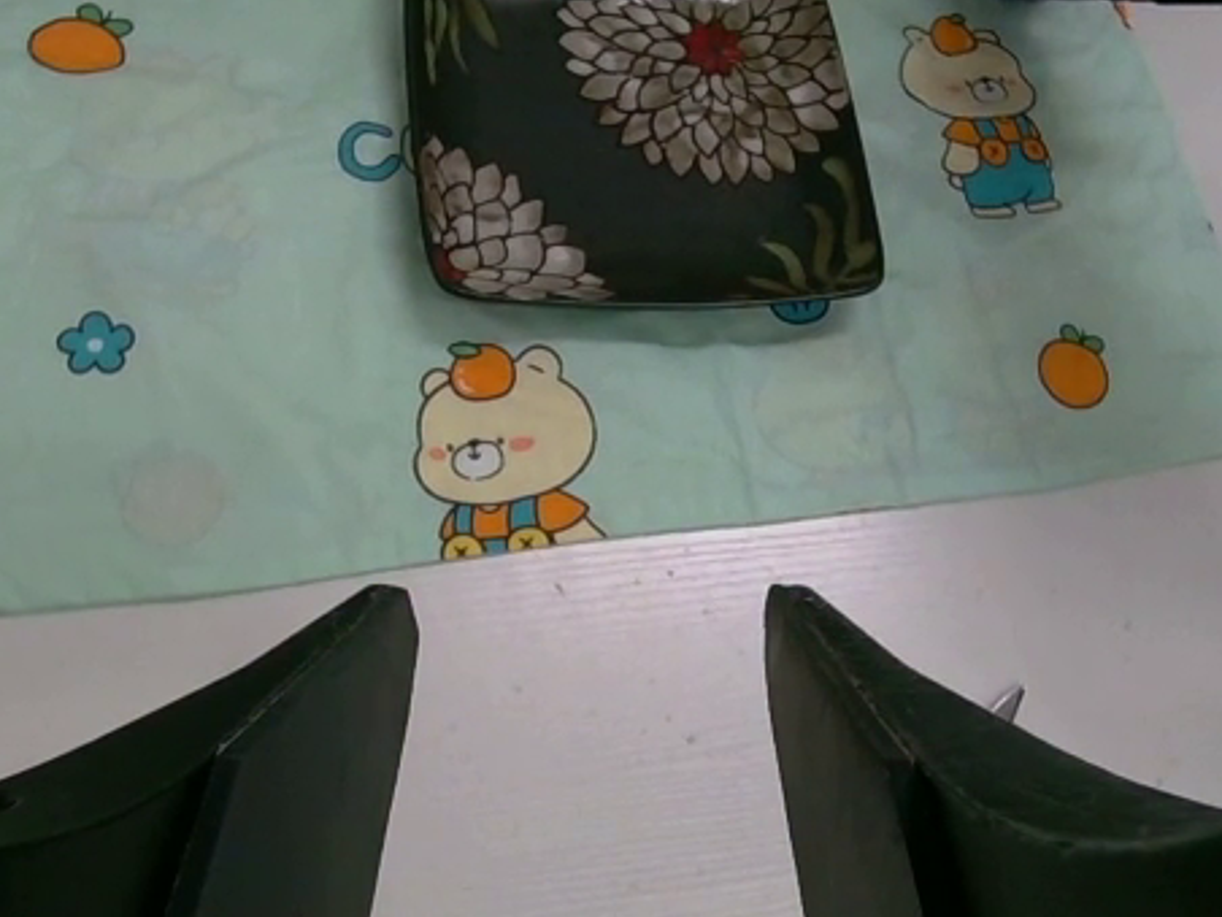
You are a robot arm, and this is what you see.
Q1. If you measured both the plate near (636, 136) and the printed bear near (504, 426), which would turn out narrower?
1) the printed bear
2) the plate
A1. 1)

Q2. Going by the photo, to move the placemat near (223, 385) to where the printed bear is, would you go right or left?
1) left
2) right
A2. 2)

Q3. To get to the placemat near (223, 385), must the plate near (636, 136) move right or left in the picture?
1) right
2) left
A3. 2)

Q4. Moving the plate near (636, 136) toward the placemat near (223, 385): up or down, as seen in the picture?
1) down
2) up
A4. 1)

